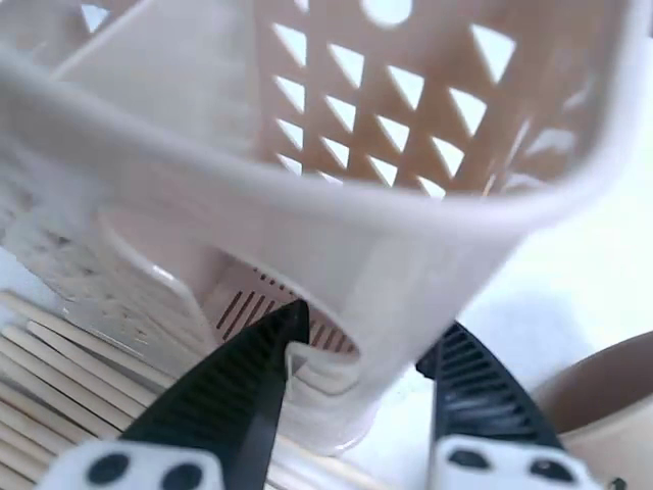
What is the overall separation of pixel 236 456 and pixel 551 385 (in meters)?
0.15

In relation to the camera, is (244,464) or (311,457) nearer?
(244,464)

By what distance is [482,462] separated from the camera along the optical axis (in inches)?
2.95

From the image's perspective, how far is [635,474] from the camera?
0.13 meters

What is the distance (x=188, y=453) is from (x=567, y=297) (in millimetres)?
185

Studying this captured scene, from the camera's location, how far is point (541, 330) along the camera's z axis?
0.660ft

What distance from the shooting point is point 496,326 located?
0.20 meters

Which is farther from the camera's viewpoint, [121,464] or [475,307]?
[475,307]

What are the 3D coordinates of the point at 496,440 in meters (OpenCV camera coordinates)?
(0.028, 0.034, 0.081)

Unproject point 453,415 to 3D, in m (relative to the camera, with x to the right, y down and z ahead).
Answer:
(0.022, 0.032, 0.087)

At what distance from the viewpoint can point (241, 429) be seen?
0.279ft

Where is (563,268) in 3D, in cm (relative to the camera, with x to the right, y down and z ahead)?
(10.5, 1.1, 21.4)

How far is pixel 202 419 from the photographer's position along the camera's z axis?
8.6cm

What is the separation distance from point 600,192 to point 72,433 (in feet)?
0.85

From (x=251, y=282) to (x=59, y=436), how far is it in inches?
3.68

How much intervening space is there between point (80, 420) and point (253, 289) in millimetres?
83

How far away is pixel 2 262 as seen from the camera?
203 millimetres

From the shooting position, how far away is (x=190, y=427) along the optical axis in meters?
0.08

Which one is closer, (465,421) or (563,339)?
(465,421)

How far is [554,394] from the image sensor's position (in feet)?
0.58
